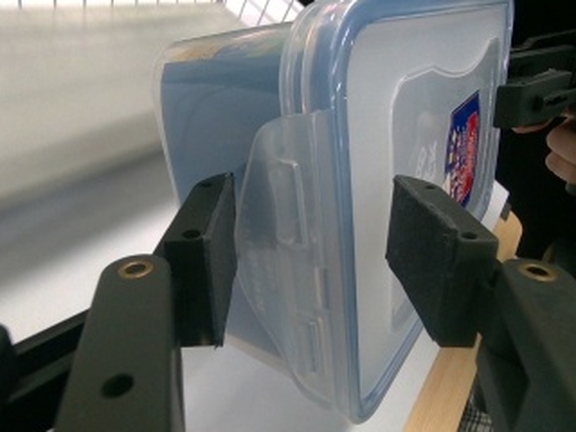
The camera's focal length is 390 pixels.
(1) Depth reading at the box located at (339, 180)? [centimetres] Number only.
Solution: 10.4
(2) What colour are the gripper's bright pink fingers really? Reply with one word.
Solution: Black.
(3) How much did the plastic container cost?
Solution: Can't tell from the photo.
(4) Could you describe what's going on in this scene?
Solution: A translucent plastic container with a clip-on lid is tilted on its side between the dark jaws of a gripper. Another dark gripper and part of a hand show at the right edge. Behind the container is a pale, whitish surface, with a strip of light wood at the lower right.
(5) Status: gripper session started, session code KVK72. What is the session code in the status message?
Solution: The session code is KVK72.
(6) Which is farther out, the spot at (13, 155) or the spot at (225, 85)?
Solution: spot at (13, 155)
